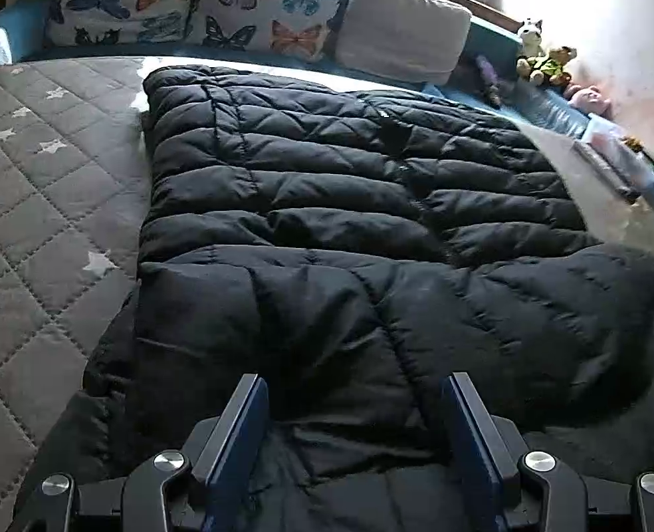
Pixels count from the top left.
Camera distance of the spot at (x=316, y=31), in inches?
I'd say 58.0 in.

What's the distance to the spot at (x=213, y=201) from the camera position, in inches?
Depth: 9.7 in.

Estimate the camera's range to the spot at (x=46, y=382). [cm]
16.7 cm, roughly.

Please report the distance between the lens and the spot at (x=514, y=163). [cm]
41.3 cm or so.

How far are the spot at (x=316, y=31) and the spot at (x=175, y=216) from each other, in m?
My estimate is 1.542 m.

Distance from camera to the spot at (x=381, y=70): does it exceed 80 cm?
Yep

